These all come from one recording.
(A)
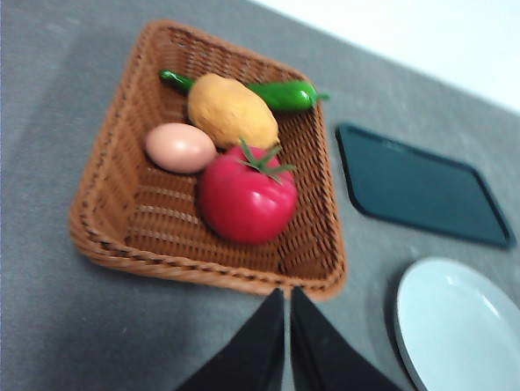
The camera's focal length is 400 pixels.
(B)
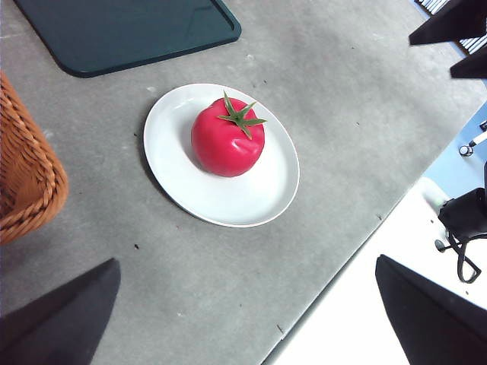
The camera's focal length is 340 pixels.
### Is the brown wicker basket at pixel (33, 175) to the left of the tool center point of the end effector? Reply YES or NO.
YES

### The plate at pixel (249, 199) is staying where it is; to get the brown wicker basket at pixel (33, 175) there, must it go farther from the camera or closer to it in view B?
farther

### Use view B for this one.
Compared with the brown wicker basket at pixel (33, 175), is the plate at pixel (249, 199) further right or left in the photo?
right

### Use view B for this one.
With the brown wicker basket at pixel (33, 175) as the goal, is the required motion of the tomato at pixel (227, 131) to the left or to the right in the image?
left

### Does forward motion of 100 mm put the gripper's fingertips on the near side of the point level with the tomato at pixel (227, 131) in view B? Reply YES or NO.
YES

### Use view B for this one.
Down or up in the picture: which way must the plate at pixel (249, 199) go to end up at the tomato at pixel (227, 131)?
up

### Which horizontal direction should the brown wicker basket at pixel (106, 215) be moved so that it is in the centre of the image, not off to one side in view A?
right

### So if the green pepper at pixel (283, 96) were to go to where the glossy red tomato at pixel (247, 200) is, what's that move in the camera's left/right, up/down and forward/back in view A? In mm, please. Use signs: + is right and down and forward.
(-25, 111, -129)

